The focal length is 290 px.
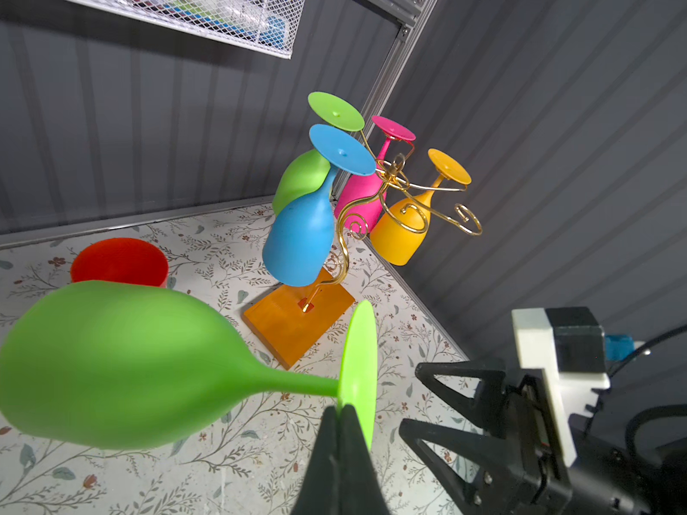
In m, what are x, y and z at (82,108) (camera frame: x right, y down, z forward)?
(-0.365, -0.194, 0.396)

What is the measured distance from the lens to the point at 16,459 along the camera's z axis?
29.9 cm

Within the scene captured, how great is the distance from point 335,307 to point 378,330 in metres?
0.113

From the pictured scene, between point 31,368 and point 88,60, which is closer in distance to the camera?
point 31,368

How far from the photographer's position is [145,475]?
335 mm

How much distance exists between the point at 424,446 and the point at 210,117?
1.869ft

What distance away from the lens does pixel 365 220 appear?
509 mm

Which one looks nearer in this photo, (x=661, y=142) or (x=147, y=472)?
(x=147, y=472)

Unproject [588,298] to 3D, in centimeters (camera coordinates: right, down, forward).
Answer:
(47.5, 7.4, 57.0)

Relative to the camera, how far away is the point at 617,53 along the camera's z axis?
472 millimetres

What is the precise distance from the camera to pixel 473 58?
1.982 feet

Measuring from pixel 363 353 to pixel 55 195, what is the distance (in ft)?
1.919

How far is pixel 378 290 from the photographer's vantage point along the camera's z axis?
715mm

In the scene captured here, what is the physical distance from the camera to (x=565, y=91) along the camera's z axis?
0.523 m

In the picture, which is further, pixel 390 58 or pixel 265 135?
pixel 390 58

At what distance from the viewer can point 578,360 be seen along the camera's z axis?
7.03 inches

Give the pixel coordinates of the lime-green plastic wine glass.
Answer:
(122,361)

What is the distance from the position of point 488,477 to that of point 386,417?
346mm
